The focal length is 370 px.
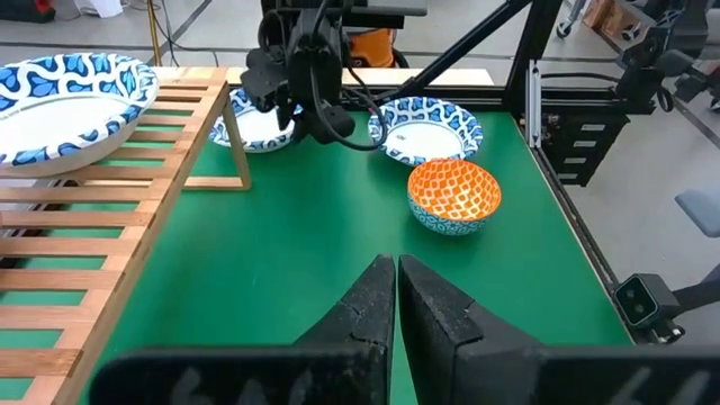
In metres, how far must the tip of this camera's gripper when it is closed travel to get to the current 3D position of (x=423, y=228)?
0.395

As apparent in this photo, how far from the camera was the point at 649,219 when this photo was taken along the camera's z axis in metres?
1.701

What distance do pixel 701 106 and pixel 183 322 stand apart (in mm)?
3330

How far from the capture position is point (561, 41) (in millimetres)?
3168

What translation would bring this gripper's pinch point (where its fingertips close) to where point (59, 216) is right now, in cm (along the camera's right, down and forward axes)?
(-24.4, -1.1, 16.8)

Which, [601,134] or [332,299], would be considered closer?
[332,299]

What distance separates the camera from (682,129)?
7.387 feet

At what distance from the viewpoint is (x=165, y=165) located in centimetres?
32.3

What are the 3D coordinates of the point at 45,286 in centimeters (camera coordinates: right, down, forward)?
(-20.7, 5.2, 23.4)

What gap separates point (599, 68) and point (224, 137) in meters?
3.204

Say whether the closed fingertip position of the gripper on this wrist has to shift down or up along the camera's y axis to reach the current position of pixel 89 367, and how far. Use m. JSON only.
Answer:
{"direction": "down", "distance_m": 0.077}

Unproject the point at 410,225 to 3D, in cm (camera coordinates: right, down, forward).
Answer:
(6.5, 2.6, 50.2)

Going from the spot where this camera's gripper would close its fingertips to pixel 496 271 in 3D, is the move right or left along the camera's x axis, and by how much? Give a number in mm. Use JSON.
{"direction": "right", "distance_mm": 156}

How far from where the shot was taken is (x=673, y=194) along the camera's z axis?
1831 mm

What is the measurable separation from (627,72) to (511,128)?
0.264 m

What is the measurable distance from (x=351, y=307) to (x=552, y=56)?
3.498 metres

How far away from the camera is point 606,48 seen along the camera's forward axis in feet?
10.087

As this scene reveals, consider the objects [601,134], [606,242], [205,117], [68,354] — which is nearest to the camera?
[68,354]

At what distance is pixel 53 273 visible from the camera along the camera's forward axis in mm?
242

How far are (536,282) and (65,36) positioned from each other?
12.388ft

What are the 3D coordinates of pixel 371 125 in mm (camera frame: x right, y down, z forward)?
(14, -134, 602)

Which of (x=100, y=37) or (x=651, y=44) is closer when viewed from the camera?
(x=651, y=44)

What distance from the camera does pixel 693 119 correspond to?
2.328 metres

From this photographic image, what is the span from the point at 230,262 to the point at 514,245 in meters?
0.368

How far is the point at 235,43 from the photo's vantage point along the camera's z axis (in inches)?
112.63

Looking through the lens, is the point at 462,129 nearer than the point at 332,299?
No

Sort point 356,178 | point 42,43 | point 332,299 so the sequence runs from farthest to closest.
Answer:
point 42,43 > point 356,178 > point 332,299
